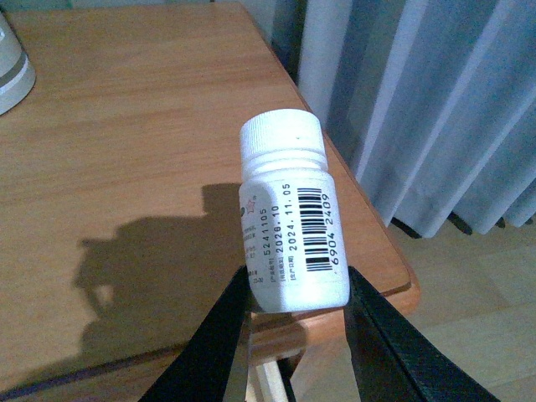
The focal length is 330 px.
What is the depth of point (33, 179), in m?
0.201
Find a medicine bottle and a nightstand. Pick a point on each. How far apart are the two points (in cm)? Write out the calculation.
Medicine bottle: at (289, 227), depth ≈ 8.6 cm
Nightstand: at (126, 167), depth ≈ 21.2 cm
Gap across the image ≈ 10.0 cm
Depth gap = 21.2 − 8.6 = 12.6 cm
Straight-line distance = √(gap across the image² + depth gap²) = √(10.0² + 12.6²) = 16.1 cm
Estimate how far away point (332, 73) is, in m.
0.437
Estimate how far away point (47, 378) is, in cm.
13.2
